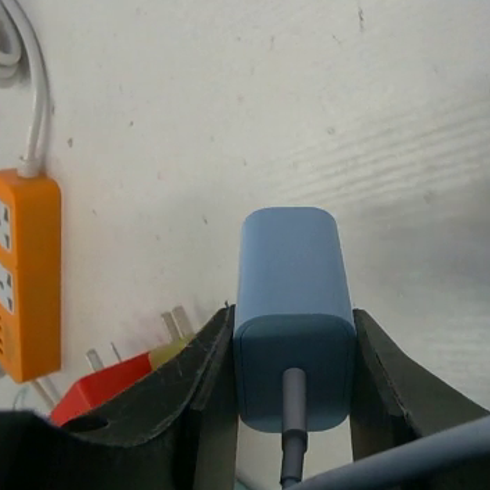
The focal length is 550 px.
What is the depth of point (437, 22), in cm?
17.4
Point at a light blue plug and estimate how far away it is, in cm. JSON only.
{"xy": [294, 304], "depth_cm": 12.4}
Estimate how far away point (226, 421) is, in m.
0.089
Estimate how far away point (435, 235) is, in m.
0.191
